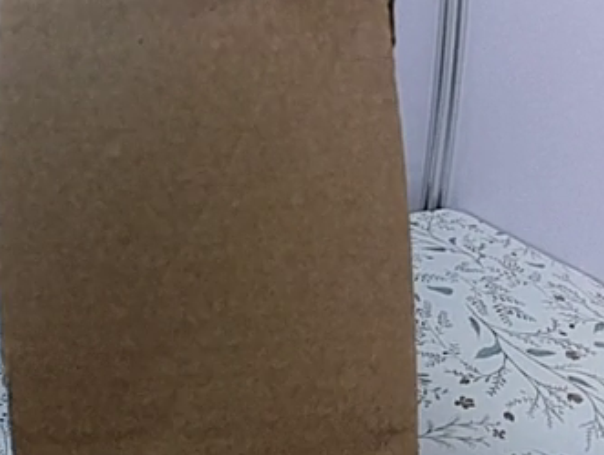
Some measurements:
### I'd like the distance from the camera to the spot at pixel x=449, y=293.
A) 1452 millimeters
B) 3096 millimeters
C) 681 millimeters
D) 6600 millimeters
C

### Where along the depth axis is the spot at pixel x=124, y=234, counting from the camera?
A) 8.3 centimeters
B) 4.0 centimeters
A

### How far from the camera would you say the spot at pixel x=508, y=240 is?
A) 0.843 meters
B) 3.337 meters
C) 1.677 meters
A

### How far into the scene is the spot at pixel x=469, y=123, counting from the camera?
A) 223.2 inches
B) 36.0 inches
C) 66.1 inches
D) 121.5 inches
B

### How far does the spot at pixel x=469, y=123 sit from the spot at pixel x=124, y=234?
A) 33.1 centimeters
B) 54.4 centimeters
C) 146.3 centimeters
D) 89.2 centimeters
D

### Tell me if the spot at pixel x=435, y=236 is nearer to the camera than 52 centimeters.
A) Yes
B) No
B

